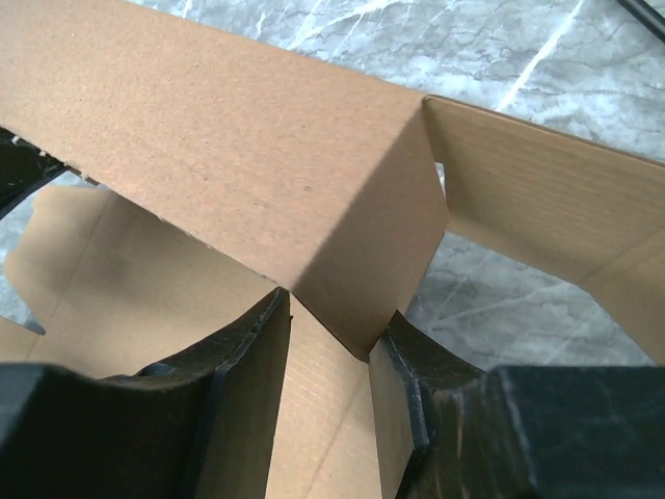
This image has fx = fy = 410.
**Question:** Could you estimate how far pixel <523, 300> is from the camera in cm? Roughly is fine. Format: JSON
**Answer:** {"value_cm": 15}

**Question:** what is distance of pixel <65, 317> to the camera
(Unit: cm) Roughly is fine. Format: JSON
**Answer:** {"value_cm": 23}

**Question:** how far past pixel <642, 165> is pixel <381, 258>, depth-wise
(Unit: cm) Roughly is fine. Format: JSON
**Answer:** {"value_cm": 3}

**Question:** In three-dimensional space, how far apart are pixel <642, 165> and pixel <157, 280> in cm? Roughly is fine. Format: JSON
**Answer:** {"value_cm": 21}

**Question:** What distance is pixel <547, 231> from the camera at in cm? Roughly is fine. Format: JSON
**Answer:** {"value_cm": 13}

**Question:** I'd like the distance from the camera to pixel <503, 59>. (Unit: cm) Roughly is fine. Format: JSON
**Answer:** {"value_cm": 17}

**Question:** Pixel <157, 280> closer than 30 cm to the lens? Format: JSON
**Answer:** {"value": true}

